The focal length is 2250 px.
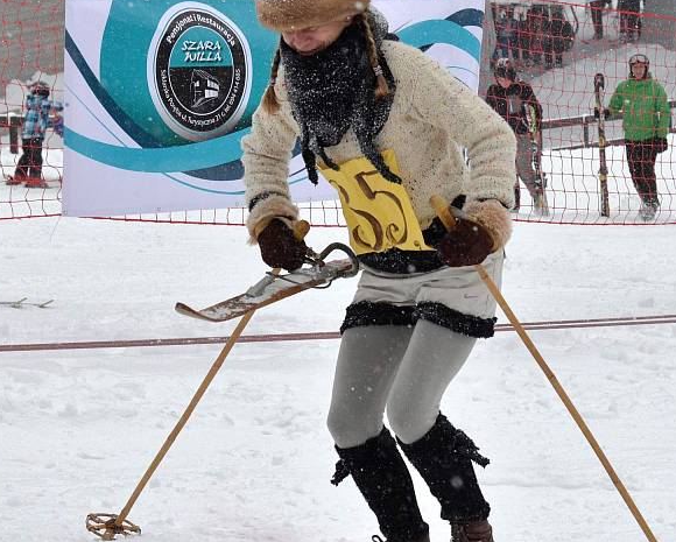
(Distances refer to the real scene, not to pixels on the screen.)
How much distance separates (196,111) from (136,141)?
482 mm

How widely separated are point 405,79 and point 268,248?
2.98 feet

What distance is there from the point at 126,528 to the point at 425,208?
1.72 meters

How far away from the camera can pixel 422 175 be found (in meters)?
6.36

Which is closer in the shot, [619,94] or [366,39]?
[366,39]

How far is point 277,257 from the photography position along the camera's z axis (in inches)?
264

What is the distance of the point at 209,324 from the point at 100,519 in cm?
701

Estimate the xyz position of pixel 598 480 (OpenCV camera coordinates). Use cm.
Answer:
(105, 84, 899)

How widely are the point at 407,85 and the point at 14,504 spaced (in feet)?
8.79

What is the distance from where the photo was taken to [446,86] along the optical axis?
608 centimetres

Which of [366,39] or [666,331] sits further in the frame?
[666,331]

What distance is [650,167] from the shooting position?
2426 cm

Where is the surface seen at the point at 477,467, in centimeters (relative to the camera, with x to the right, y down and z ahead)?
(57, 81, 921)

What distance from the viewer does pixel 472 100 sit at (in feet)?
20.1

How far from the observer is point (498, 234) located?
605 cm

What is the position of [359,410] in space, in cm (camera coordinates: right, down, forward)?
(6, 41, 657)

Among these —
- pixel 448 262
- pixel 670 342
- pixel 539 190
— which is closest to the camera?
pixel 448 262

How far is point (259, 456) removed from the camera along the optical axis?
30.8 ft

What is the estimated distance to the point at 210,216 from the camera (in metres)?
25.7

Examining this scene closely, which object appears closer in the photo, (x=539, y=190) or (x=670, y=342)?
(x=670, y=342)

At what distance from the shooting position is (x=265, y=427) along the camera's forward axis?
402 inches

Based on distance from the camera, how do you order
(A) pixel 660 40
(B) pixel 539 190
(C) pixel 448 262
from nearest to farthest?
1. (C) pixel 448 262
2. (B) pixel 539 190
3. (A) pixel 660 40

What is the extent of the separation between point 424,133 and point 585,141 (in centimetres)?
2258
